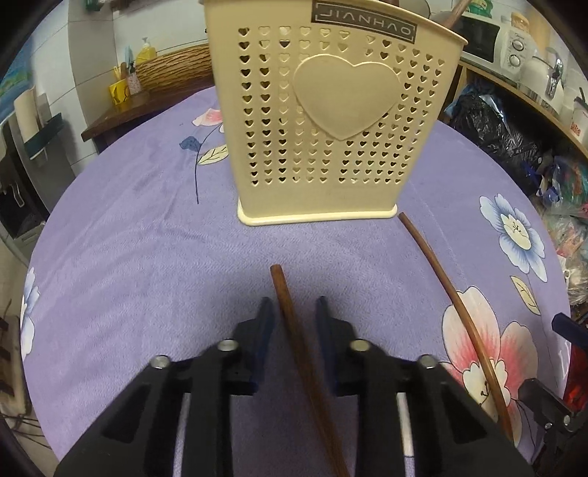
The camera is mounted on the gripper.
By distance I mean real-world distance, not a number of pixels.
**Question:** how far the spot at (194, 228) from the spot at (243, 230)
**Answer:** Around 4.0 cm

**Question:** Which would the camera see as farther away: the spot at (194, 228) or the spot at (323, 323)?
**Answer:** The spot at (194, 228)

**Question:** Under 9.1 cm from the camera, the spot at (261, 203)?
**Answer:** No

**Question:** depth from camera for the spot at (243, 230)
**Answer:** Around 16.4 cm

**Question:** camera to the spot at (289, 396) distance pls
**Answer:** Around 9.9 cm

**Question:** camera to the spot at (330, 400) distance pls
**Answer:** Around 9.8 cm

**Question:** Estimate depth: the spot at (459, 109).
**Answer:** Around 48.5 cm

